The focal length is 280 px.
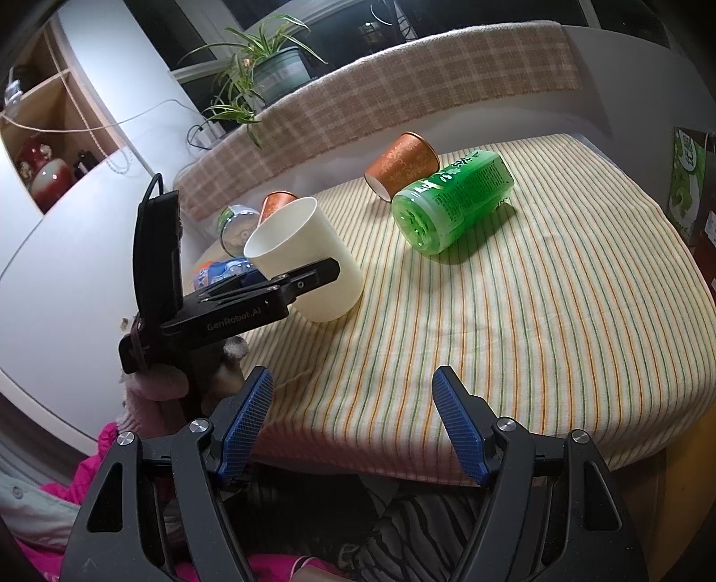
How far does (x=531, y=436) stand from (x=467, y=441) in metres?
0.02

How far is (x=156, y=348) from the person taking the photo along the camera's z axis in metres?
0.13

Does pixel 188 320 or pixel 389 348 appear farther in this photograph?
pixel 389 348

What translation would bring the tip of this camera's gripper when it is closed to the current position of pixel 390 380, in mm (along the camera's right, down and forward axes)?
(25, 20, 56)

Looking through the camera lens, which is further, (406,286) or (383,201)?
(383,201)

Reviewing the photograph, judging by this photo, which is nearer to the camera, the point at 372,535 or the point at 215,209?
the point at 372,535

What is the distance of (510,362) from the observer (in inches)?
5.97

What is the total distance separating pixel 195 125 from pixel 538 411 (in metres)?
0.96

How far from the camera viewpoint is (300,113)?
1.311 feet

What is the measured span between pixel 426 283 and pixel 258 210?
1.622ft

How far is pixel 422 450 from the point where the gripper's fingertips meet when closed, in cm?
7.5

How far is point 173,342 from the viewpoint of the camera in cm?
13.2

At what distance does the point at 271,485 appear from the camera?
33.7 cm

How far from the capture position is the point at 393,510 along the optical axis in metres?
0.25

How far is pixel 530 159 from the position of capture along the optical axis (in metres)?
0.27

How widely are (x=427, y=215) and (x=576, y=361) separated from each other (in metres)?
0.15

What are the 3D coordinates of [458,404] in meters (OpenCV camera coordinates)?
(0.036, 0.036, 0.084)

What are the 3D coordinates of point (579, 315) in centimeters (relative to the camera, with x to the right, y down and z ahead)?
(15.6, 1.2, 14.2)

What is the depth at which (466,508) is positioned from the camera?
0.646ft

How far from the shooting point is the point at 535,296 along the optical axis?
0.17 meters

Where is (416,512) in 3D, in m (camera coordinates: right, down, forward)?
(0.066, 0.225, 0.220)

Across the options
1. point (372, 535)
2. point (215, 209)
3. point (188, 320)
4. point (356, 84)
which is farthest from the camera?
point (215, 209)

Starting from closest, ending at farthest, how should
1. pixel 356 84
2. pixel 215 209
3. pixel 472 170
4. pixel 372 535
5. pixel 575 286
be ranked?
pixel 575 286, pixel 472 170, pixel 372 535, pixel 356 84, pixel 215 209

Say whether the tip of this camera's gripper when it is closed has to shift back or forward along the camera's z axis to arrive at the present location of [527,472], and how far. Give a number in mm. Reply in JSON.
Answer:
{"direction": "back", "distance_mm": 80}

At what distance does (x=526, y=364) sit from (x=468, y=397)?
0.09 metres

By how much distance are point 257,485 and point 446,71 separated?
2.307 feet

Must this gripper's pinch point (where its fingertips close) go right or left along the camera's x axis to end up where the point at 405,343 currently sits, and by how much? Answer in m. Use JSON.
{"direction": "right", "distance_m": 0.037}
